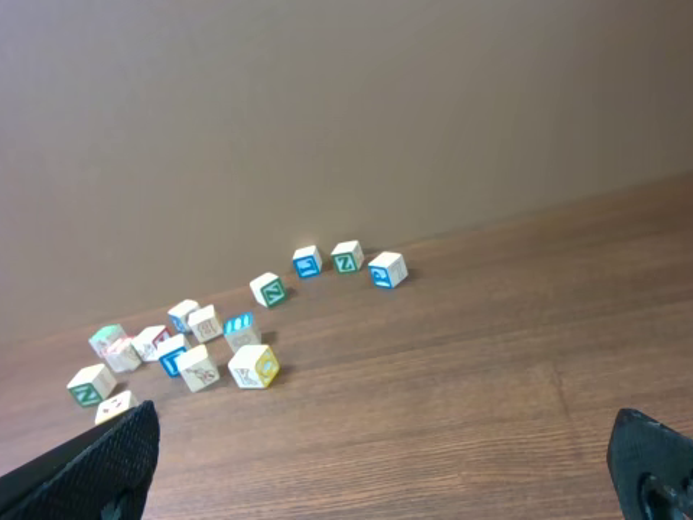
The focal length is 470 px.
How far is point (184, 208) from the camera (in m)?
0.632
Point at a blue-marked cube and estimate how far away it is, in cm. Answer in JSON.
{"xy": [306, 259], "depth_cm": 62.1}
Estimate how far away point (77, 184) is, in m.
0.620
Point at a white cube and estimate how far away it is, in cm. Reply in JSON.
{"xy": [197, 367], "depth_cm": 46.0}
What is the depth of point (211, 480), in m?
0.353
